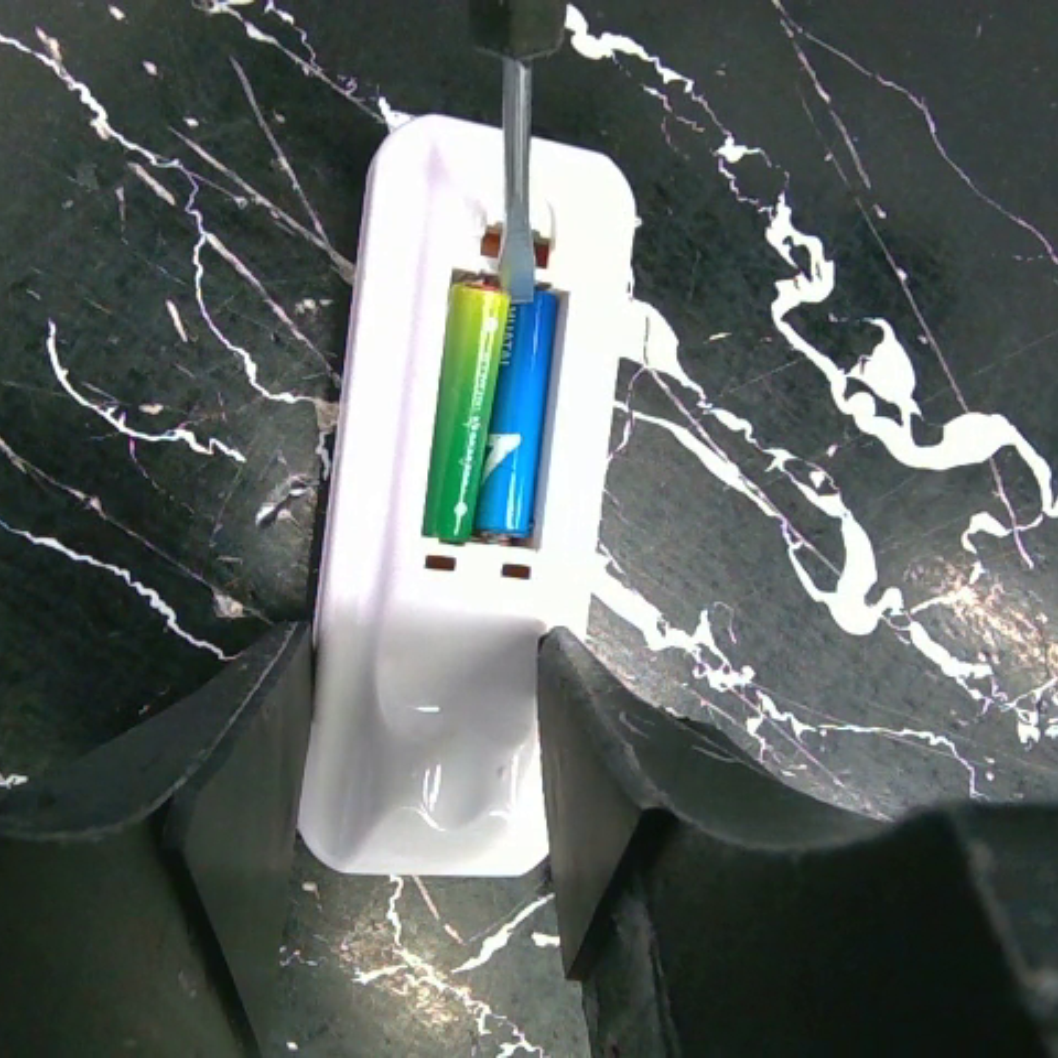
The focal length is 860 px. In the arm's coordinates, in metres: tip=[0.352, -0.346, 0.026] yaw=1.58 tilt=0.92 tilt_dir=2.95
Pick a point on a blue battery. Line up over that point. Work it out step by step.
Blue battery: at (523, 384)
Spot straight below the gripper: (419, 648)
Gap right in the image ~ 0.016 m
Gap up in the image ~ 0.046 m
Image right, in the arm's axes = (cos(yaw), sin(yaw)) = (cos(1.58), sin(1.58)) = (-0.009, 1.000)
Image up, in the arm's axes = (-sin(yaw), cos(yaw)) = (-1.000, -0.009)
Move = gap right * image right + gap up * image up = 0.016 * (-0.009, 1.000) + 0.046 * (-1.000, -0.009) = (-0.046, 0.016) m
Target = tip + move = (0.352, -0.346) + (-0.046, 0.016) = (0.306, -0.330) m
Length of the move = sqrt((-0.046)**2 + 0.016**2) = 0.049 m
Lined up before the move (within 0.02 m)? 0.049 >= 0.02, so no
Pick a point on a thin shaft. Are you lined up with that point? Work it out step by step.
Thin shaft: at (519, 243)
Spot straight below the gripper: (419, 648)
Gap right in the image ~ 0.012 m
Gap up in the image ~ 0.067 m
Image right, in the arm's axes = (cos(yaw), sin(yaw)) = (cos(1.58), sin(1.58)) = (-0.009, 1.000)
Image up, in the arm's axes = (-sin(yaw), cos(yaw)) = (-1.000, -0.009)
Move = gap right * image right + gap up * image up = 0.012 * (-0.009, 1.000) + 0.067 * (-1.000, -0.009) = (-0.067, 0.011) m
Target = tip + move = (0.352, -0.346) + (-0.067, 0.011) = (0.285, -0.335) m
Length of the move = sqrt((-0.067)**2 + 0.011**2) = 0.068 m
Lined up (within 0.02 m)? 0.068 >= 0.02, so no
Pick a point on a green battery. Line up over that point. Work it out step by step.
Green battery: at (479, 307)
Spot straight below the gripper: (419, 648)
Gap right in the image ~ 0.008 m
Gap up in the image ~ 0.058 m
Image right, in the arm's axes = (cos(yaw), sin(yaw)) = (cos(1.58), sin(1.58)) = (-0.009, 1.000)
Image up, in the arm's axes = (-sin(yaw), cos(yaw)) = (-1.000, -0.009)
Move = gap right * image right + gap up * image up = 0.008 * (-0.009, 1.000) + 0.058 * (-1.000, -0.009) = (-0.058, 0.007) m
Target = tip + move = (0.352, -0.346) + (-0.058, 0.007) = (0.294, -0.339) m
Length of the move = sqrt((-0.058)**2 + 0.007**2) = 0.058 m
Lined up before the move (within 0.02 m)? 0.058 >= 0.02, so no
